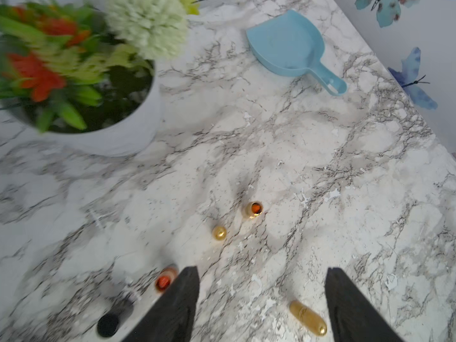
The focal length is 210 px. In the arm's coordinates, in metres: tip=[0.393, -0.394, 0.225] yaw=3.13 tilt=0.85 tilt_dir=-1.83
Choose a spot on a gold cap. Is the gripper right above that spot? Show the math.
Gold cap: at (219, 232)
Where the gripper would land: (217, 251)
Gap right in the image ≈ -0.001 m
Gap up in the image ≈ 0.021 m
Image right, in the arm's axes = (cos(yaw), sin(yaw)) = (cos(3.13), sin(3.13)) = (-1.000, 0.012)
Image up, in the arm's axes = (-sin(yaw), cos(yaw)) = (-0.012, -1.000)
Move = gap right * image right + gap up * image up = -0.001 * (-1.000, 0.012) + 0.021 * (-0.012, -1.000) = (0.001, -0.021) m
Goal = tip + move = (0.393, -0.394) + (0.001, -0.021) = (0.394, -0.415) m
Length of the move = sqrt(0.001^2 + (-0.021)^2) = 0.021 m
Lined up (within 0.02 m)? 0.021 >= 0.02, so no
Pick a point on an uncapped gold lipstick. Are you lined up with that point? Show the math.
Uncapped gold lipstick: at (253, 210)
Where the gripper would land: (217, 251)
Gap right in the image ≈ 0.040 m
Gap up in the image ≈ 0.047 m
Image right, in the arm's axes = (cos(yaw), sin(yaw)) = (cos(3.13), sin(3.13)) = (-1.000, 0.012)
Image up, in the arm's axes = (-sin(yaw), cos(yaw)) = (-0.012, -1.000)
Move = gap right * image right + gap up * image up = 0.040 * (-1.000, 0.012) + 0.047 * (-0.012, -1.000) = (-0.041, -0.047) m
Goal = tip + move = (0.393, -0.394) + (-0.041, -0.047) = (0.352, -0.441) m
Length of the move = sqrt((-0.041)^2 + (-0.047)^2) = 0.062 m
Lined up (within 0.02 m)? 0.062 >= 0.02, so no
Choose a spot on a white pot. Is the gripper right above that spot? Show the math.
White pot: at (123, 135)
Where the gripper would land: (217, 251)
Gap right in the image ≈ -0.106 m
Gap up in the image ≈ 0.105 m
Image right, in the arm's axes = (cos(yaw), sin(yaw)) = (cos(3.13), sin(3.13)) = (-1.000, 0.012)
Image up, in the arm's axes = (-sin(yaw), cos(yaw)) = (-0.012, -1.000)
Move = gap right * image right + gap up * image up = -0.106 * (-1.000, 0.012) + 0.105 * (-0.012, -1.000) = (0.105, -0.106) m
Goal = tip + move = (0.393, -0.394) + (0.105, -0.106) = (0.498, -0.500) m
Length of the move = sqrt(0.105^2 + (-0.106)^2) = 0.149 m
Lined up (within 0.02 m)? 0.149 >= 0.02, so no
